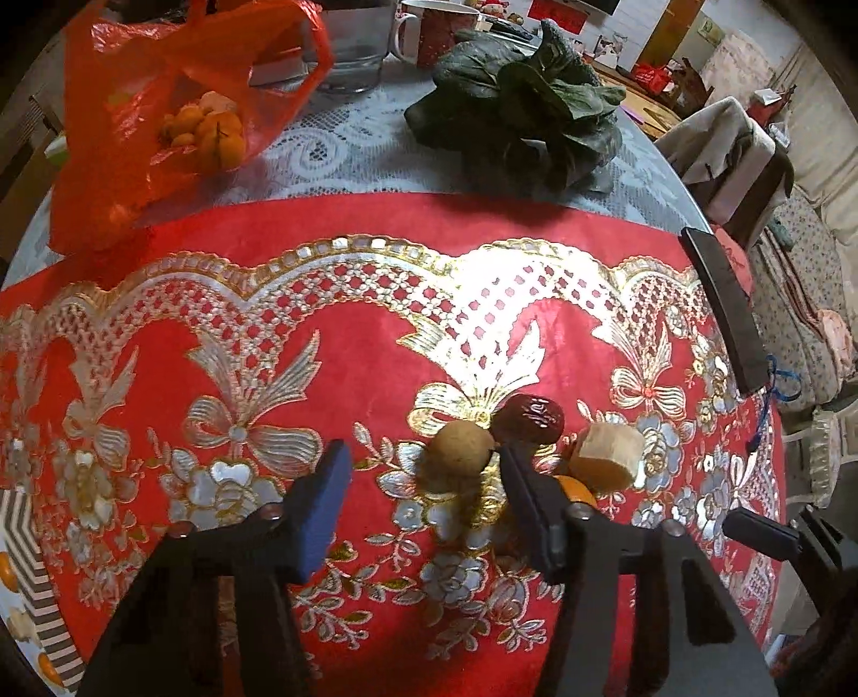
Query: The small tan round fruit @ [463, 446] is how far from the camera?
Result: Around 11.7 cm.
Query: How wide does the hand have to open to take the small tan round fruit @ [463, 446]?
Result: Probably around 2.2 cm.
